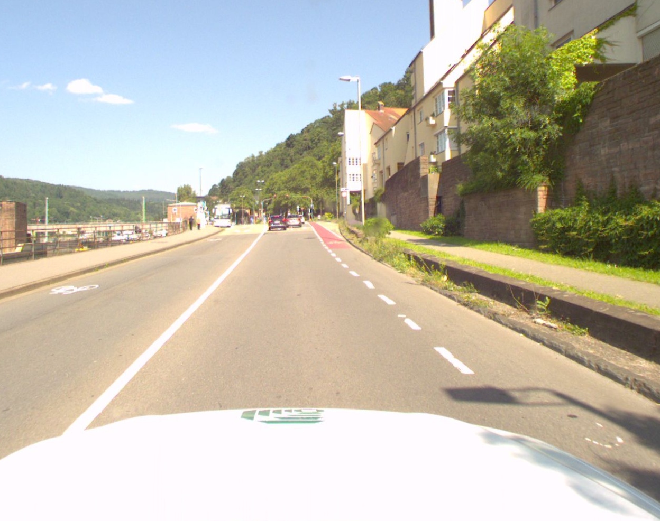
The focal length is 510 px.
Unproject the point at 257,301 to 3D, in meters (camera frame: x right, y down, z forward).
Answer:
(-1.37, 0.73, 9.35)

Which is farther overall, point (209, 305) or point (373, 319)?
point (209, 305)

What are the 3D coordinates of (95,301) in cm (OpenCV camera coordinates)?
(-438, 76, 921)

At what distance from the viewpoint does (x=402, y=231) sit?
1192 inches

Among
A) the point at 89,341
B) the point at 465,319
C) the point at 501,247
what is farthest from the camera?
the point at 501,247

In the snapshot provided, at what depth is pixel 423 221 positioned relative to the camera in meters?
29.4

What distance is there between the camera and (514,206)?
58.4 ft

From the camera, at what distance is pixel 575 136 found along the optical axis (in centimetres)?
1547

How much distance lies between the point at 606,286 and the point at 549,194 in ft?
25.5

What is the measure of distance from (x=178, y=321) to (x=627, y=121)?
11.8 metres

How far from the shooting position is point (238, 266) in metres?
16.0

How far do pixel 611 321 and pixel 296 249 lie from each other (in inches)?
703

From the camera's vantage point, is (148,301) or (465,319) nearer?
(465,319)

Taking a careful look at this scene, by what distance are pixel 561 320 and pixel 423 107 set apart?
1413 inches

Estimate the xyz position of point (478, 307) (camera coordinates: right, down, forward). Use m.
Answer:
(2.29, 0.72, 8.55)

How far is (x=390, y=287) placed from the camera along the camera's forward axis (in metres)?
11.1

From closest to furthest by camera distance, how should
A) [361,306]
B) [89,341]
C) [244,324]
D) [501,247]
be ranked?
[89,341]
[244,324]
[361,306]
[501,247]

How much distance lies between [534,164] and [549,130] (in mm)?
1734

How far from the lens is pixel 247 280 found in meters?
12.2

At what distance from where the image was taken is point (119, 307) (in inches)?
348

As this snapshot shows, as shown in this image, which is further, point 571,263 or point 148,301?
point 571,263

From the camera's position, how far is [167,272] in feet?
47.2

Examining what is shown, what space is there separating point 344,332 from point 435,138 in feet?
110
